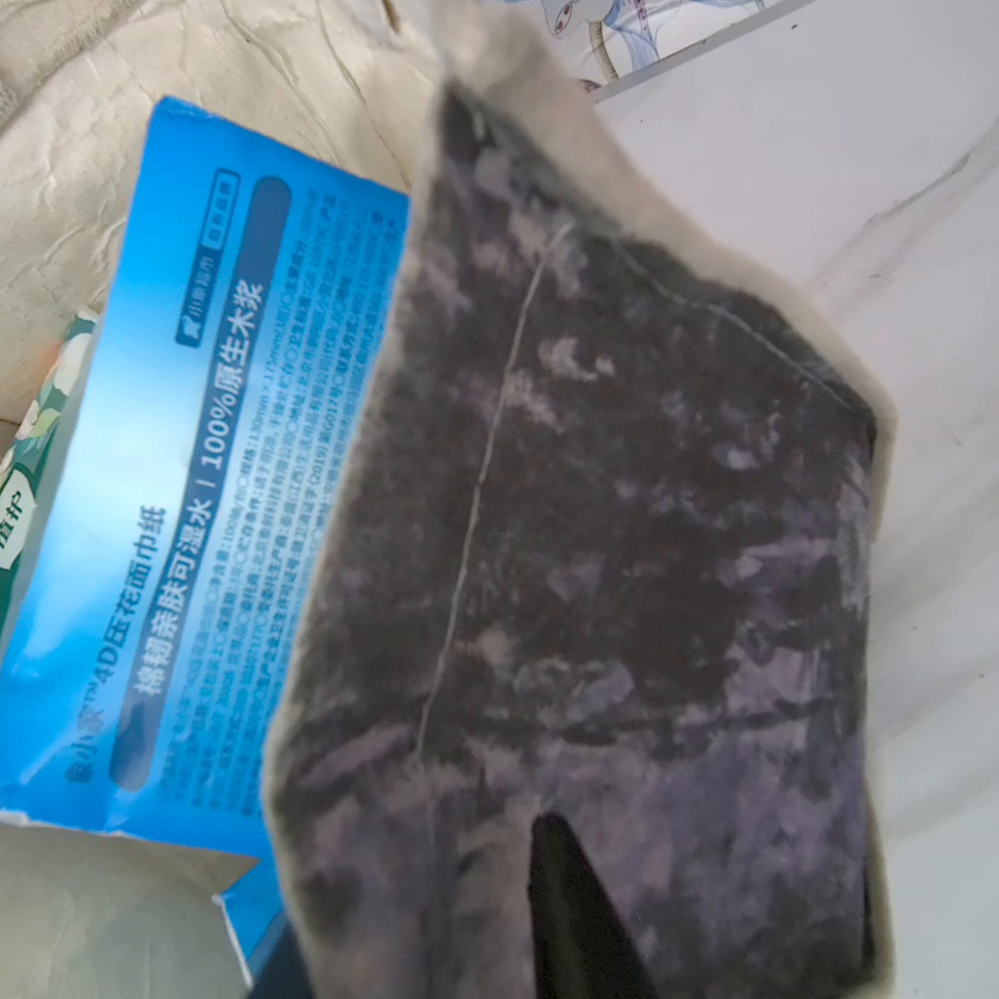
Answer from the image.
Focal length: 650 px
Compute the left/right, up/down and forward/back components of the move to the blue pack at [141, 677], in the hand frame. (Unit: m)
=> left by 0.060, up by 0.001, forward by 0.034
